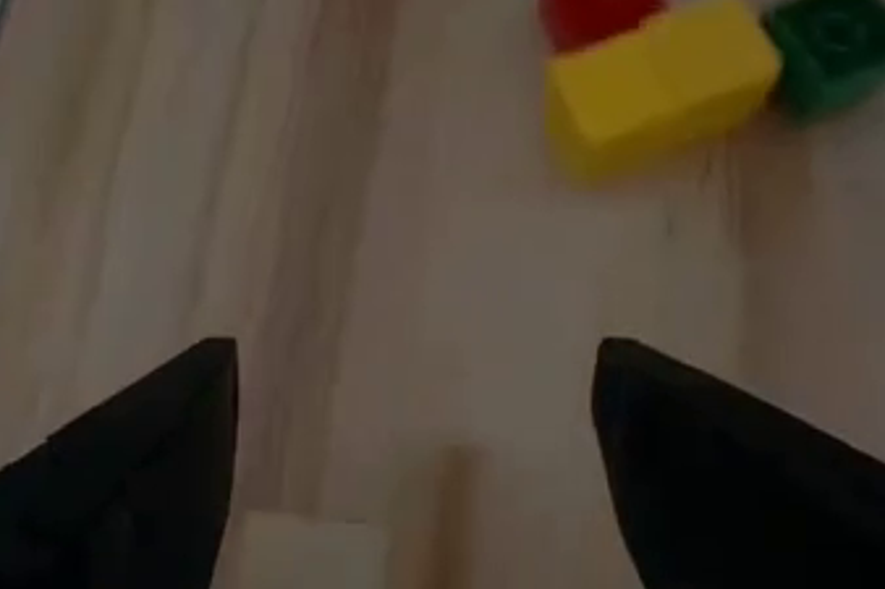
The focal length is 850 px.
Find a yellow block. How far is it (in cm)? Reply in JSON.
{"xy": [650, 92], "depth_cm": 23.8}
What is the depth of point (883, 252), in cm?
24.4
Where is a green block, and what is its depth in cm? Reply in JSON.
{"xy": [849, 43], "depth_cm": 24.5}
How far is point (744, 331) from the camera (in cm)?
24.1
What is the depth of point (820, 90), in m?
0.24
